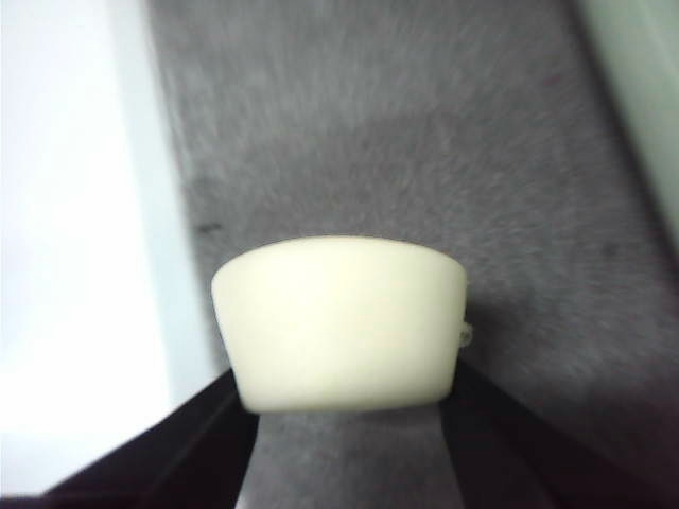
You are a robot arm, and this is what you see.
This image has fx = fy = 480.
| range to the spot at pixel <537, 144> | 0.176 m. |
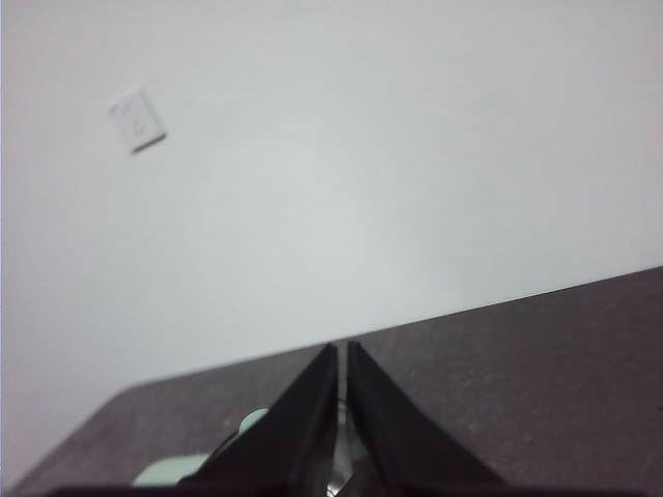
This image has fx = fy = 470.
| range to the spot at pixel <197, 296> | 0.931 m. |
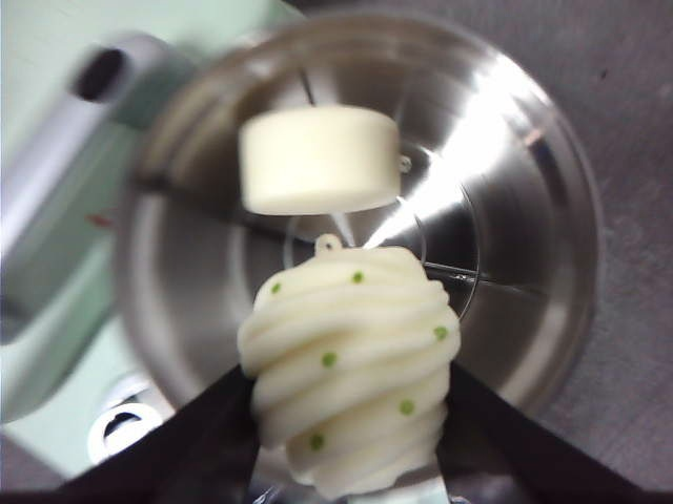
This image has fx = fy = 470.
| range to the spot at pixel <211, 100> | 0.162 m. |
